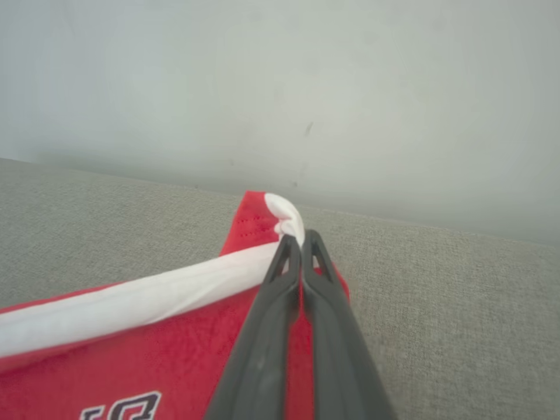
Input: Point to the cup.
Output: This photo doesn't show any cup.
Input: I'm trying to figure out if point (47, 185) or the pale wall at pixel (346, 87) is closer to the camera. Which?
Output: the pale wall at pixel (346, 87)
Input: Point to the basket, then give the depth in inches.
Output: I don't see any basket in this image.
